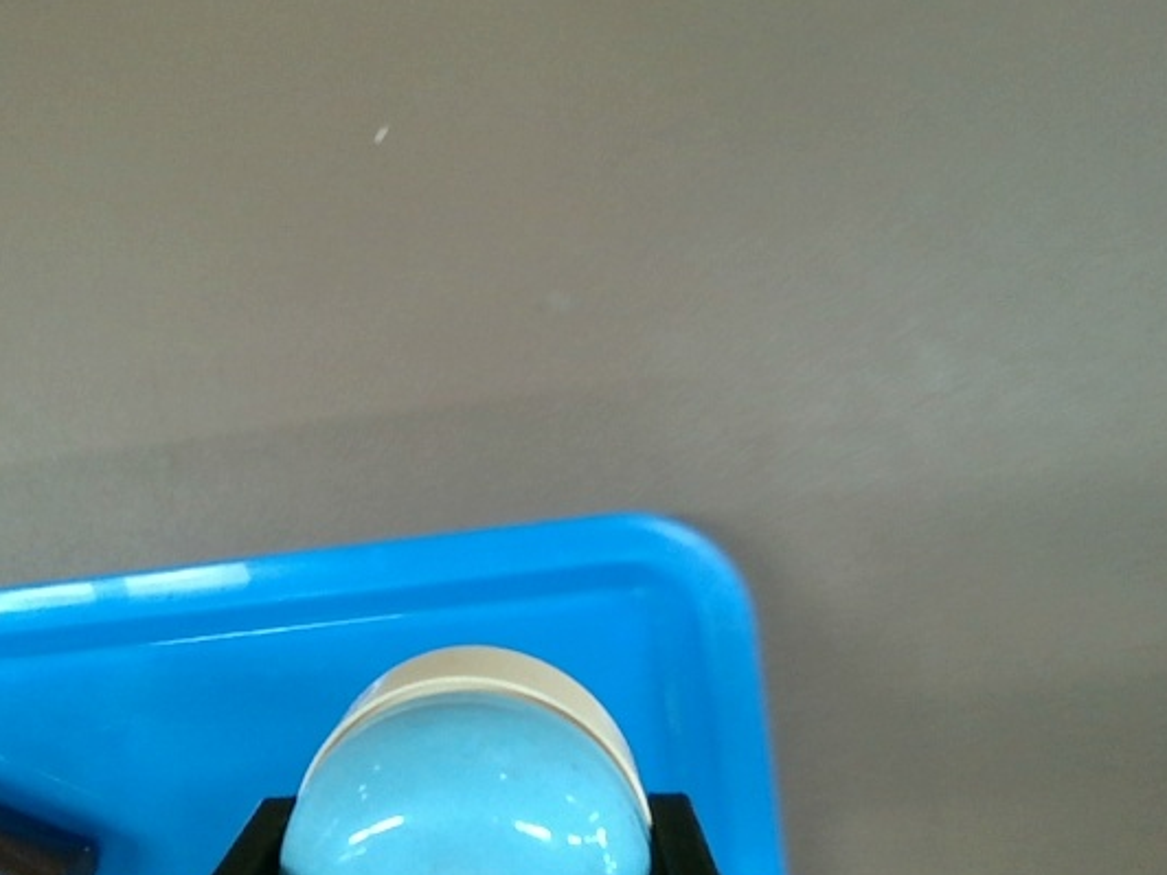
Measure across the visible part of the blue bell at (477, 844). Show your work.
Actual size ≈ 5.5 cm
Endpoints: (284, 844), (650, 844)
Apparent size = 650 - 284 = 366 px
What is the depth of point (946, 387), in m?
0.27
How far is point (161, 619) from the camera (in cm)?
26.9
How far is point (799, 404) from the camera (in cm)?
27.3
